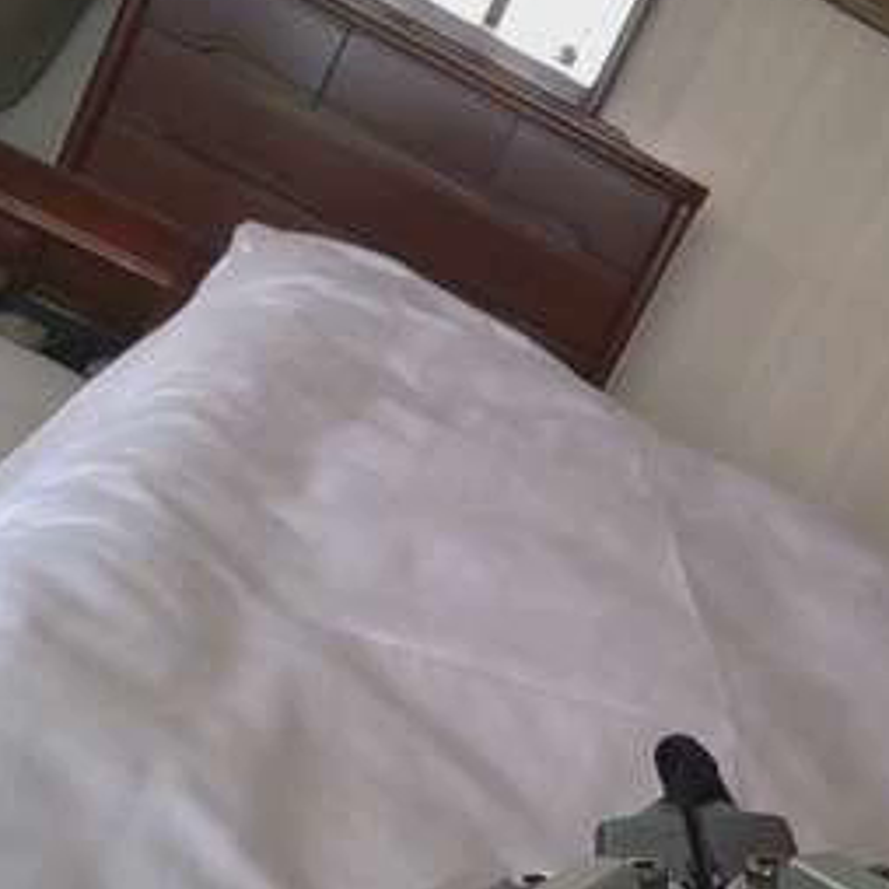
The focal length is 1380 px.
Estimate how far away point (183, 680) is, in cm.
43.1
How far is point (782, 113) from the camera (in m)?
3.234
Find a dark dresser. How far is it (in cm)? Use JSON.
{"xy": [264, 92], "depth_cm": 265.1}
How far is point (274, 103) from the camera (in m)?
2.659
